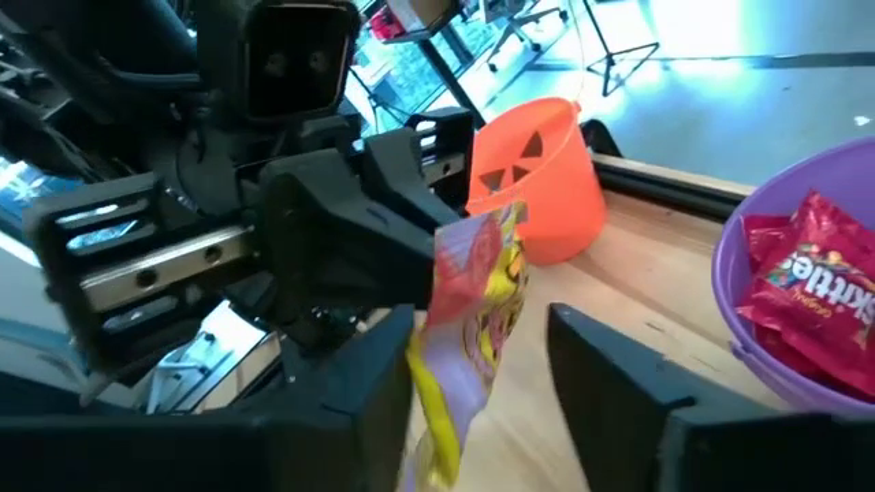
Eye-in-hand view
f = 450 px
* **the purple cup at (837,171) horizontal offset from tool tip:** Right 7 in
